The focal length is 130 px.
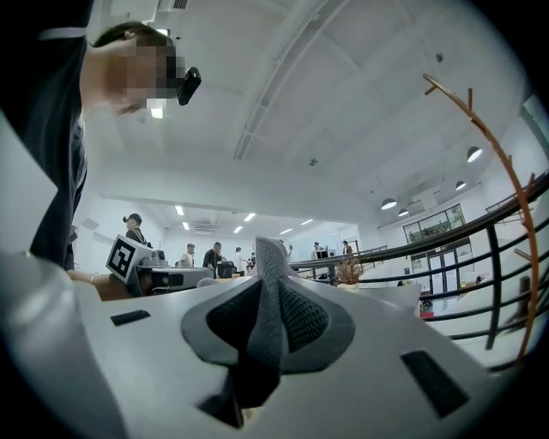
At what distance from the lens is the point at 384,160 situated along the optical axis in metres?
3.21

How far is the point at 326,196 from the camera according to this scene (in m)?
4.06

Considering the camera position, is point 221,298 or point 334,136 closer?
point 221,298

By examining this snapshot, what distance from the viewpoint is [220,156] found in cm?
278.2

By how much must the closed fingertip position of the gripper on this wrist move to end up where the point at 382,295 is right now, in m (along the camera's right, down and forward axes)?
(0.706, 0.456, 0.484)

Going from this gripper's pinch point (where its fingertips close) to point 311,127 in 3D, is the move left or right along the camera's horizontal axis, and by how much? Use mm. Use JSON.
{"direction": "right", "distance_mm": 902}

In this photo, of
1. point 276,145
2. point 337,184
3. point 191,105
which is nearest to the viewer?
point 191,105

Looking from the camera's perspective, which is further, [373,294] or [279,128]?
[279,128]

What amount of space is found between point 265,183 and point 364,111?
2.86 meters

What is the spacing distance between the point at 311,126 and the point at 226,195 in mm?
2392

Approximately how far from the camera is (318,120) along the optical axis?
2.32 metres

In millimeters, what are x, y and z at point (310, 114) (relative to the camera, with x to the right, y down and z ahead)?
(813, -2067, 2212)

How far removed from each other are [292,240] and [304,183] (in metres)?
3.29

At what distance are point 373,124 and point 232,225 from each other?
633.9 centimetres

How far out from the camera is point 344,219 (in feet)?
14.27

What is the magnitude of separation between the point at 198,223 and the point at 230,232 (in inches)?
64.09

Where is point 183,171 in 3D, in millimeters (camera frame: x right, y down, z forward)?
(-1842, -919, 2333)

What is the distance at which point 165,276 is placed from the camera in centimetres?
16.0

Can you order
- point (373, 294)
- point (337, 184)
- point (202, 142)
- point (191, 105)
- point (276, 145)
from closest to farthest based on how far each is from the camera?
point (373, 294), point (191, 105), point (202, 142), point (276, 145), point (337, 184)

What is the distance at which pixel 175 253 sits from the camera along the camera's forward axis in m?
5.24

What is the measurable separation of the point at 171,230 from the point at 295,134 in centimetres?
661.0

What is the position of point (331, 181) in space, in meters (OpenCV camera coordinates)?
(2.151, -1.205, 4.317)

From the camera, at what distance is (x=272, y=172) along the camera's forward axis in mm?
3304

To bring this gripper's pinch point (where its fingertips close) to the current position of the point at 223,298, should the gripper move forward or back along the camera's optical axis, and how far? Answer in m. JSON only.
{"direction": "back", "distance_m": 0.038}

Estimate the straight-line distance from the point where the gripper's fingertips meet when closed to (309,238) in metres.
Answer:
6.01

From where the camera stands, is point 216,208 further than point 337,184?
No

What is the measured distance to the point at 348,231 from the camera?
5313 millimetres
